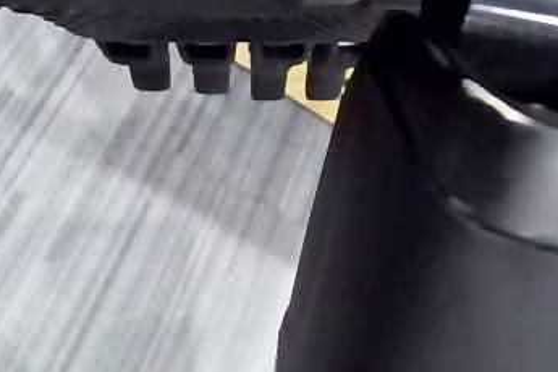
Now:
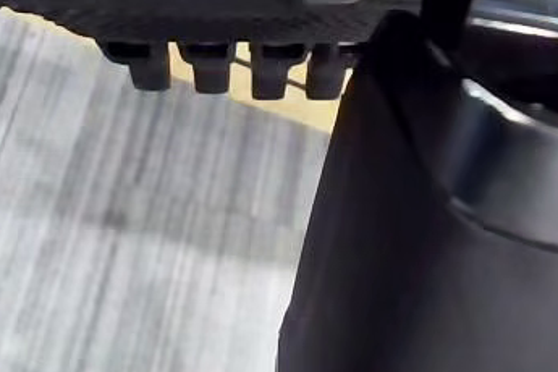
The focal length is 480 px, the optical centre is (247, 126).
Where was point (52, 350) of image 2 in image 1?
[72, 284]
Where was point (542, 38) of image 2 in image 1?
moved
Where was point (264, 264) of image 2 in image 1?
[281, 258]
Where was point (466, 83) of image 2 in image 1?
on the gripper
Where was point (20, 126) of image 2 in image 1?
[90, 77]
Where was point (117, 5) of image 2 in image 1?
on the gripper
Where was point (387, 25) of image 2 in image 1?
on the gripper
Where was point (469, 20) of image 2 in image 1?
on the gripper
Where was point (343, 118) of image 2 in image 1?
on the gripper
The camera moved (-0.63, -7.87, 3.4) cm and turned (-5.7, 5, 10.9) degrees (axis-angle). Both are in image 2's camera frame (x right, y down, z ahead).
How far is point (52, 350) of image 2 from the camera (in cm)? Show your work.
Same point in image 1: (72, 284)
Lens distortion: small
Without the rotation = (72, 284) rotated by (5.7, -5, -10.9) degrees = (59, 271)
Shift in y = 271 - 350 = -79 px
Pixels from centre = 271 - 126 = 145 px
Depth = (focal length * move down - pixels from centre * move ahead) / shift = (480 * (-7.87) - 145 * 3.4) / (-79) = (-3777.6 - 493) / (-79) = -4270.6 / (-79) = 54.1 cm
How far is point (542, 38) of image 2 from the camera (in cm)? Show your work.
Same point in image 1: it moved, so can't triangulate
Estimated depth ≈ 5.6 cm
